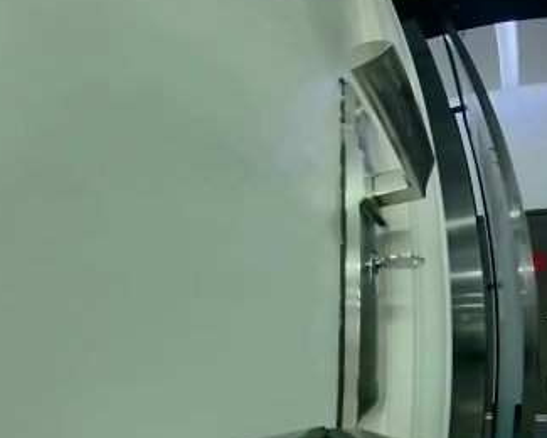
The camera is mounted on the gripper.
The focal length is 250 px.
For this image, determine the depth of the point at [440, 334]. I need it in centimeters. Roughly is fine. 22 centimeters
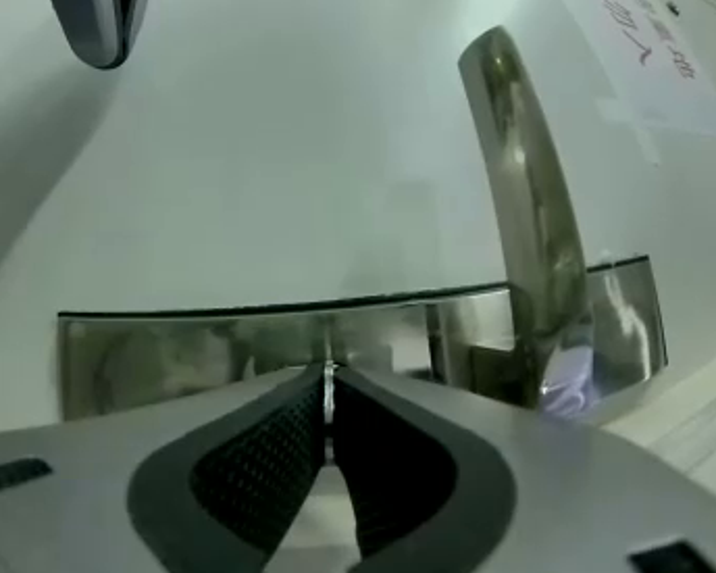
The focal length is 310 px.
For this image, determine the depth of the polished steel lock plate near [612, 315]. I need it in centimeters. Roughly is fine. 15 centimeters
